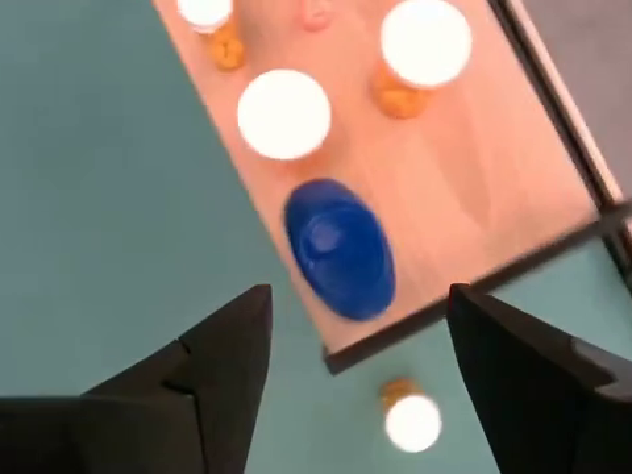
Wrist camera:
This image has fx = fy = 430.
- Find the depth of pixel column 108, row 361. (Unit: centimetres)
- About 41.7 cm.
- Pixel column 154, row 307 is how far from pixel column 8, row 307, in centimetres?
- That's roughly 14.1 cm.
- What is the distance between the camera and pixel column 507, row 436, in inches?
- About 3.1 in.
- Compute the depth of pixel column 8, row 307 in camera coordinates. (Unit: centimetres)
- Its depth is about 42.0 cm.
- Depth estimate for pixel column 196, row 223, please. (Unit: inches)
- Somewhere near 16.6 in.
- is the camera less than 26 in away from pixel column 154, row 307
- yes
